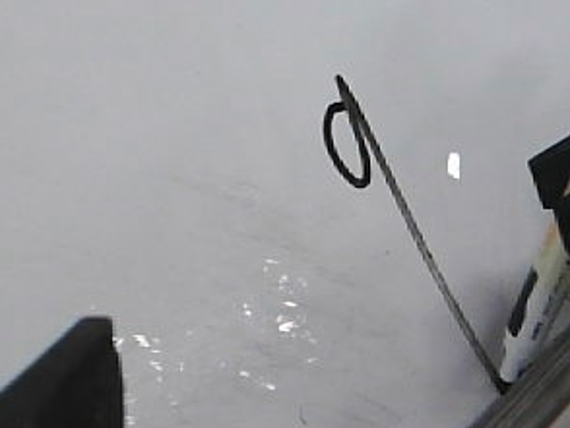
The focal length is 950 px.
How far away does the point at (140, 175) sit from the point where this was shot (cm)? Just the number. 30.7
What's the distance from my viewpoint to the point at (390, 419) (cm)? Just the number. 33.5
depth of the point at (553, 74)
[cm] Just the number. 42.7
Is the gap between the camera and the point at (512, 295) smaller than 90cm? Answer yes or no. Yes.
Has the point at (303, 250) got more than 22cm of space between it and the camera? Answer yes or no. Yes.
